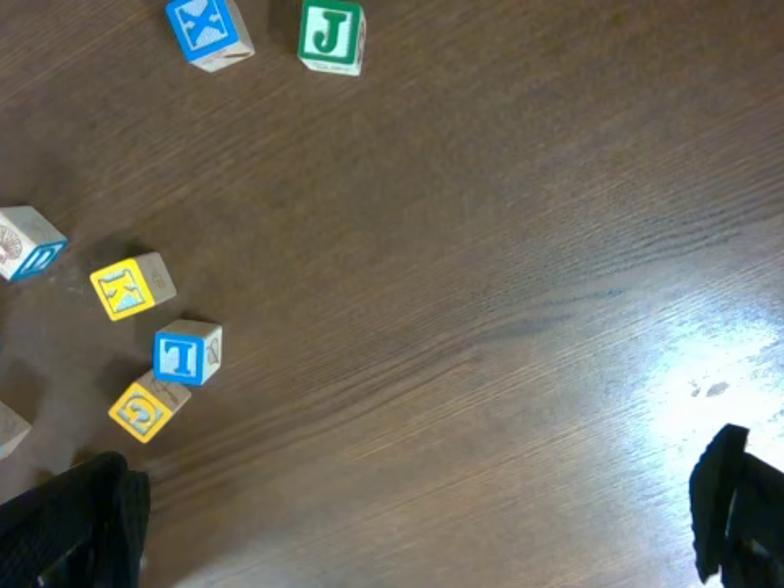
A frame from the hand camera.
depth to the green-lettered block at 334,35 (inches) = 10.8
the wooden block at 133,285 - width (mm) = 40
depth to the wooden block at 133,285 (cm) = 30.7
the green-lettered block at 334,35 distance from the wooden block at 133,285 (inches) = 7.1
